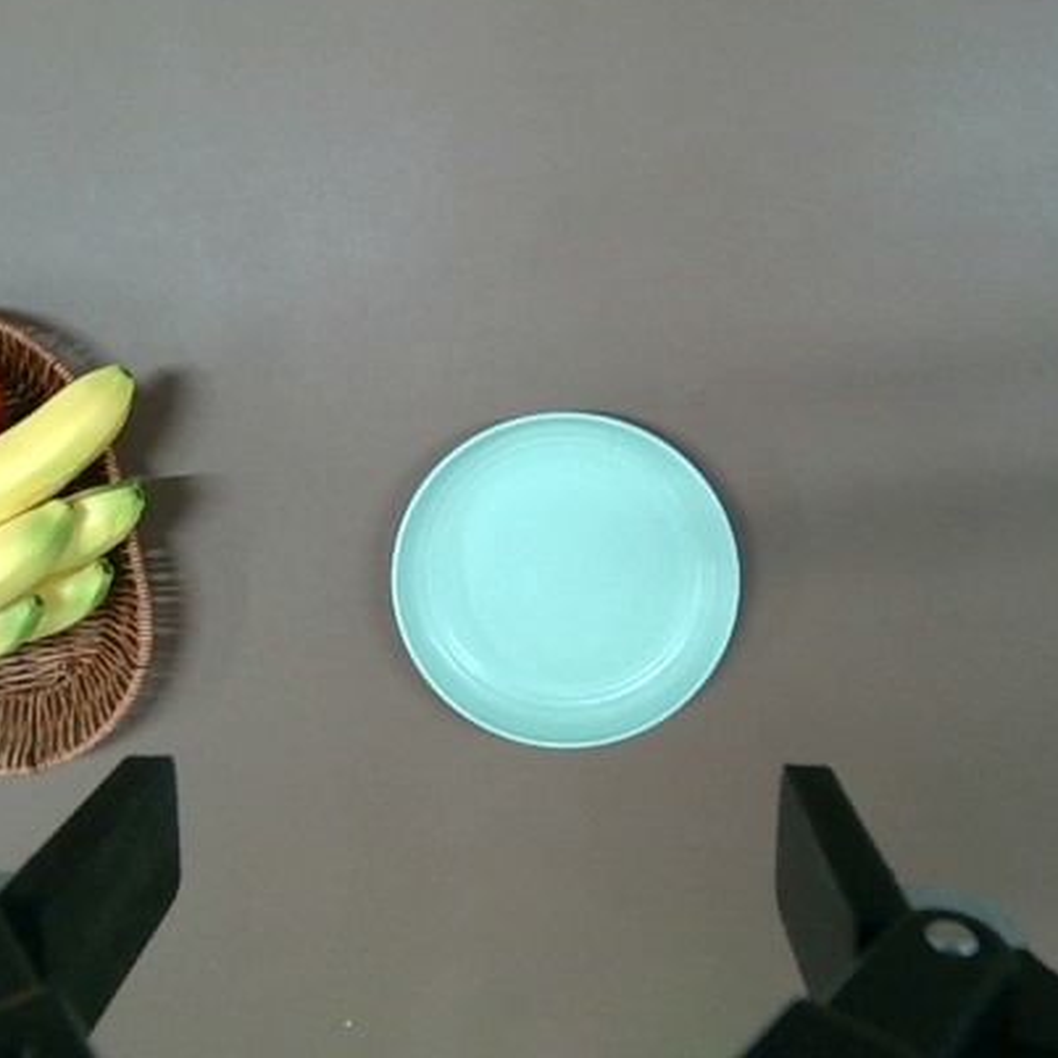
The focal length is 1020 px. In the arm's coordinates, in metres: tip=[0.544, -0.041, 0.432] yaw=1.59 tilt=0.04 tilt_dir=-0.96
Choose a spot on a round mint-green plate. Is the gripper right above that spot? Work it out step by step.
Round mint-green plate: at (564, 564)
Where the gripper would land: (550, 465)
Offset right in the image ~ 0.007 m
Offset up in the image ~ -0.059 m
Image right, in the arm's axes = (cos(yaw), sin(yaw)) = (cos(1.59), sin(1.59)) = (-0.019, 1.000)
Image up, in the arm's axes = (-sin(yaw), cos(yaw)) = (-1.000, -0.019)
Move = offset right * image right + offset up * image up = 0.007 * (-0.019, 1.000) + (-0.059) * (-1.000, -0.019) = (0.059, 0.008) m
Target = tip + move = (0.544, -0.041) + (0.059, 0.008) = (0.603, -0.033) m
Length of the move = sqrt(0.059**2 + 0.008**2) = 0.060 m
Lined up (within 0.02 m)? 0.060 >= 0.02, so no
